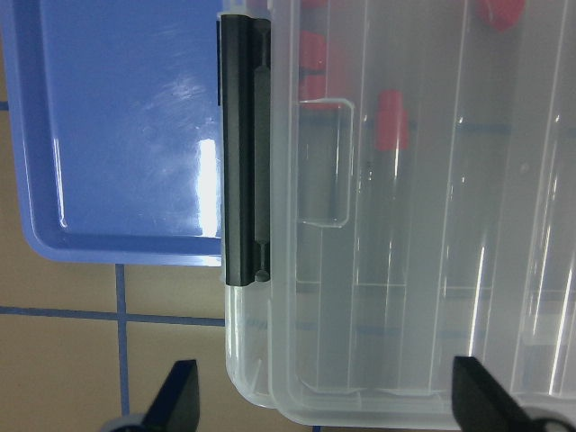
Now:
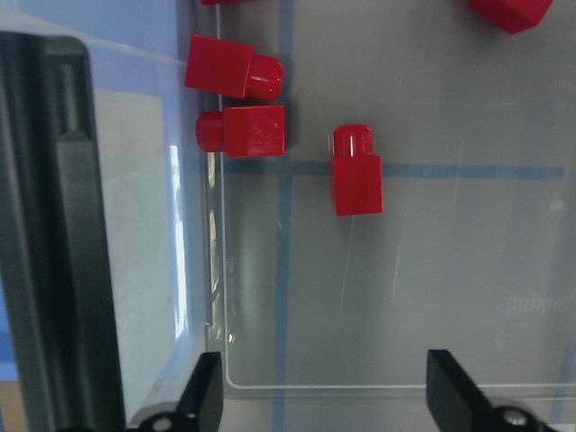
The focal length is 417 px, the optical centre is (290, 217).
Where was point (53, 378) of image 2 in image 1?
[242, 194]
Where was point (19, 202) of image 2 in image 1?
[238, 98]
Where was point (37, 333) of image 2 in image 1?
[238, 168]
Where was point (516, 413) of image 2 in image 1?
on the gripper
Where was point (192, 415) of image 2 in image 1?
on the gripper
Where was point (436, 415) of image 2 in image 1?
on the gripper
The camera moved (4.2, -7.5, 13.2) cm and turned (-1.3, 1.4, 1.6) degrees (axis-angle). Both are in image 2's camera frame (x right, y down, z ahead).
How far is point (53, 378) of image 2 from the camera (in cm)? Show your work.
Same point in image 1: (242, 194)
Lens distortion: small
Corrected for the turn = (242, 194) rotated by (1.3, -1.4, -1.6) degrees = (231, 186)
Shift in y = 186 − 378 = -192 px
Pixels from centre = 186 − 217 = -31 px
Depth = (focal length × move down − pixels from centre × move ahead) / shift = (417 × (-7.5) − (-31) × 13.2) / (-192) = (-3127.5 − (-409.2)) / (-192) = -2718.3 / (-192) = 14.2 cm
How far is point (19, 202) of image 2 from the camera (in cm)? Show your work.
Same point in image 1: (238, 98)
Lens distortion: small
Corrected for the turn = (238, 98) rotated by (1.3, -1.4, -1.6) degrees = (224, 89)
Shift in x = 224 − 19 = 205 px
Pixels from centre = 224 − 290 = -66 px
Depth = (focal length × move right − pixels from centre × move ahead) / shift = (417 × 4.2 − (-66) × 13.2) / 205 = (1751.4 − (-871.2)) / 205 = 2622.6 / 205 = 12.8 cm
